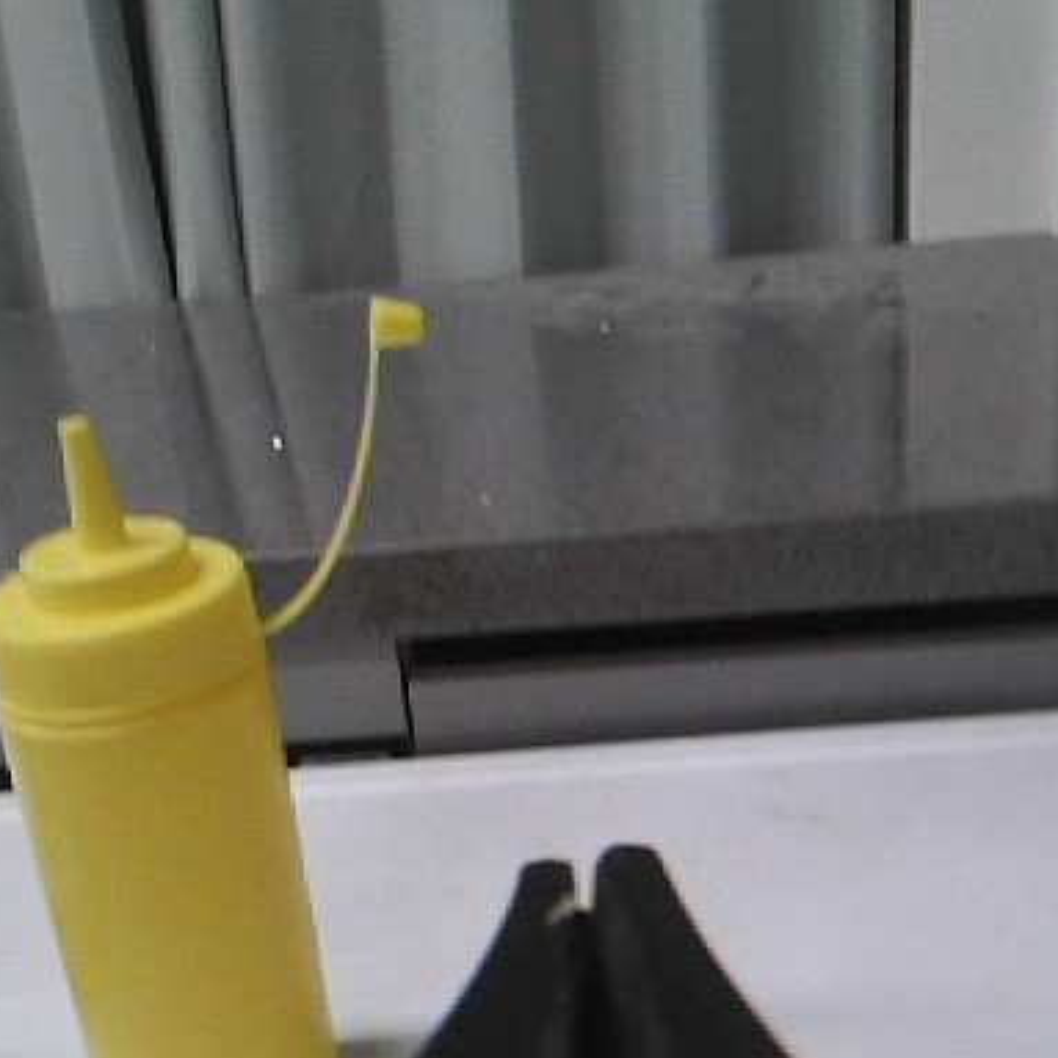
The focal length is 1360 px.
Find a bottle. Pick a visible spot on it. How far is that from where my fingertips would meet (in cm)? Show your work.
Where the fingertips would meet: pixel (623, 957), depth ≈ 11.7 cm
Bottle: pixel (120, 631), depth ≈ 28.9 cm
Ahead = object depth - fingertip depth = 28.9 - 11.7 = 17.2 cm
Right of the fingertips ≈ -10.2 cm
Down from the fingertips ≈ -2.2 cm
Total distance = √(ahead² + right² + down²) = √(17.2² + (-10.2)² + (-2.2)²) = 20.1 cm
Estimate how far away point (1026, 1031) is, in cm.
39.4
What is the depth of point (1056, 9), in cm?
104.2
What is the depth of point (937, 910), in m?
0.449
